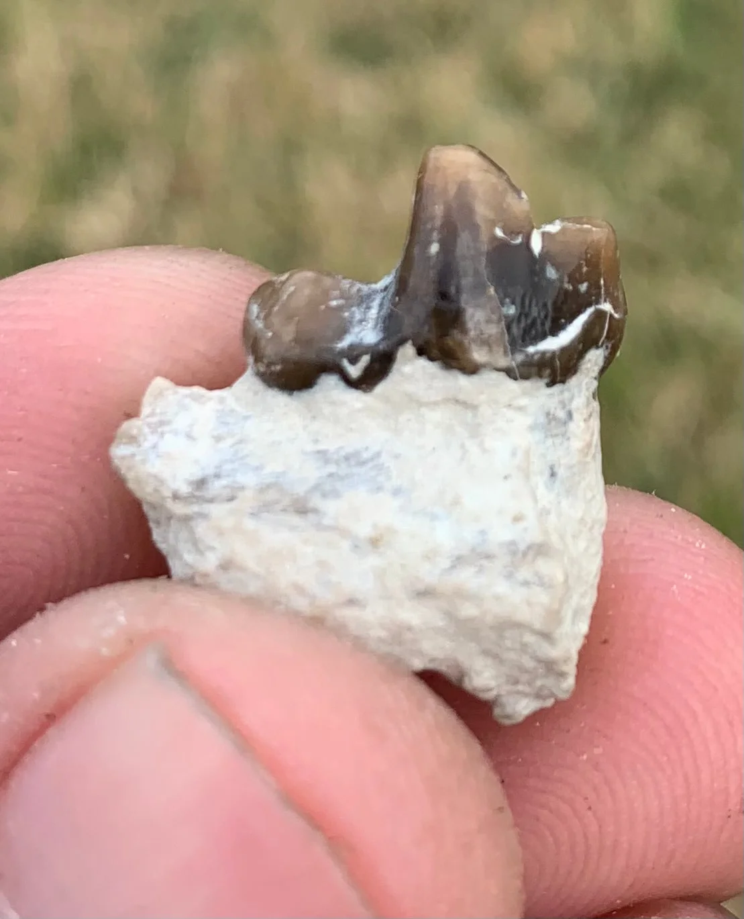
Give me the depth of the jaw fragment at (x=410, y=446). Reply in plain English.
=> The jaw fragment at (x=410, y=446) is at a depth of 59mm.
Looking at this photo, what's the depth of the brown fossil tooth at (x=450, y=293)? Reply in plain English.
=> The camera is separated from the brown fossil tooth at (x=450, y=293) by 58mm.
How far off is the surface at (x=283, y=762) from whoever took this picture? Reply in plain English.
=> In this image, the depth of the surface at (x=283, y=762) is roughly 56mm.
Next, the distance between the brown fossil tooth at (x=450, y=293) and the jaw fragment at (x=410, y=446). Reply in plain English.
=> Straight-line distance, the brown fossil tooth at (x=450, y=293) to the jaw fragment at (x=410, y=446): 6mm.
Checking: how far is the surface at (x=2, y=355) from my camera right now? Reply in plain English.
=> Along the camera's viewing axis, the surface at (x=2, y=355) is 68mm out.
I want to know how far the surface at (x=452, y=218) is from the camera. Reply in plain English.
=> The surface at (x=452, y=218) appears at a camera distance of 57mm.
